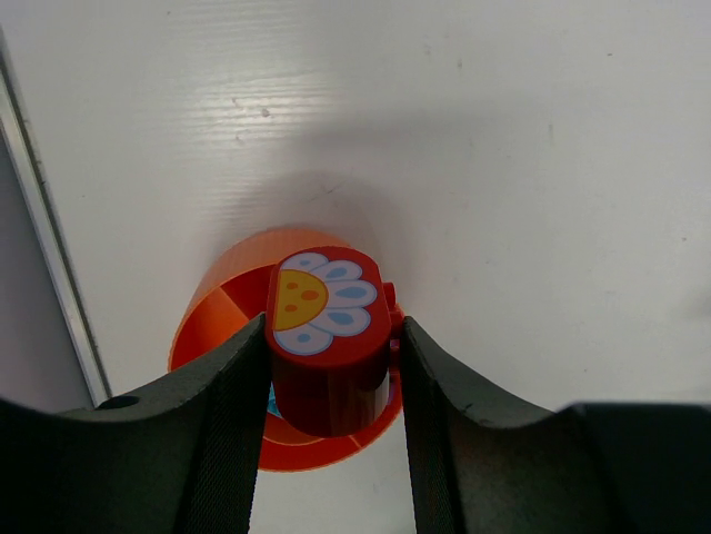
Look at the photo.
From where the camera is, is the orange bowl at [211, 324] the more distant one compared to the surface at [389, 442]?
No.
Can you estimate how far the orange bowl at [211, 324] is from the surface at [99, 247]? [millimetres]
101 millimetres.
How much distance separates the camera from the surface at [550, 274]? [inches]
14.4 inches.
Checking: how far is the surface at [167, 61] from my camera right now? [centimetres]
28.5 centimetres.
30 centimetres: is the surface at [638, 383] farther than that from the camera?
Yes.
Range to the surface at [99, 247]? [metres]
0.316 metres.
